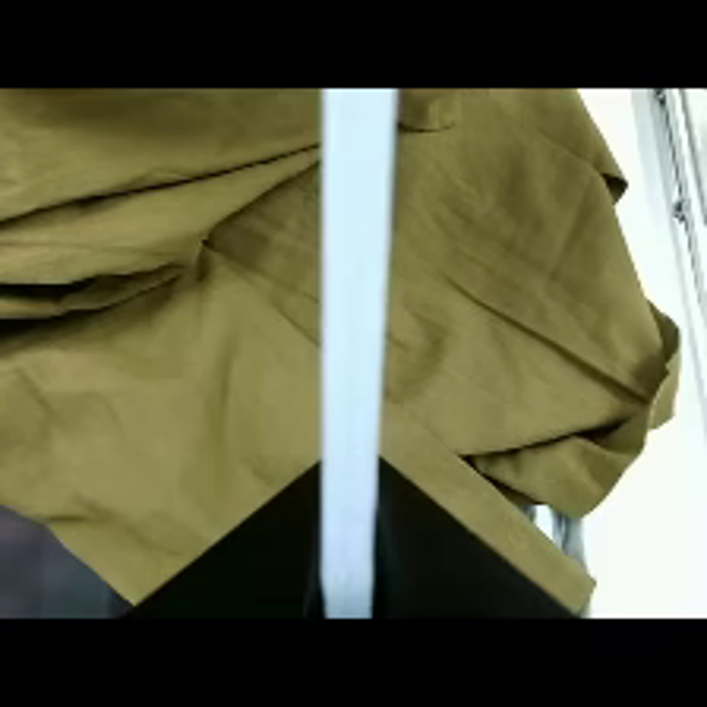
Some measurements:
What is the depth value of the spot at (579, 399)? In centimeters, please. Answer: 34.0 cm
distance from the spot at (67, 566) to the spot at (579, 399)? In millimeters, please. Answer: 228 mm
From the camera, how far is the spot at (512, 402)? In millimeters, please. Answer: 334 mm
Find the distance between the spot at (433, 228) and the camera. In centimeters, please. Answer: 35.7 cm
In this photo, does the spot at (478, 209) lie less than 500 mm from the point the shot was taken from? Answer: yes
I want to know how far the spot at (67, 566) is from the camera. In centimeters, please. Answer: 29.7 cm
